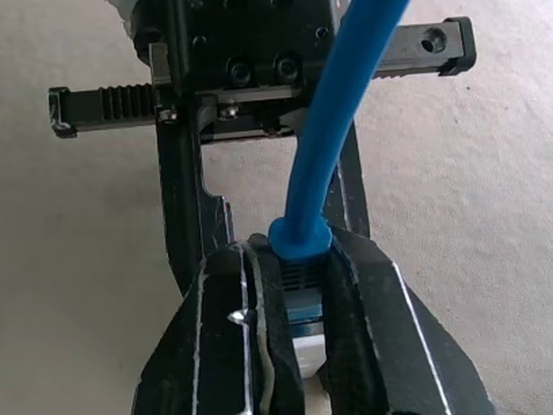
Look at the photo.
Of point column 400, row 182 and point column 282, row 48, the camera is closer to point column 282, row 48.
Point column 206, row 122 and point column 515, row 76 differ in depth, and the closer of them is point column 206, row 122.
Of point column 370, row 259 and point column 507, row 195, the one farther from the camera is point column 507, row 195.
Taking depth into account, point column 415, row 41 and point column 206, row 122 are 5.5 centimetres apart.
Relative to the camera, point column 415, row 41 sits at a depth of 13.3 centimetres.
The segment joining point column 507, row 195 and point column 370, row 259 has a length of 10.7 centimetres.
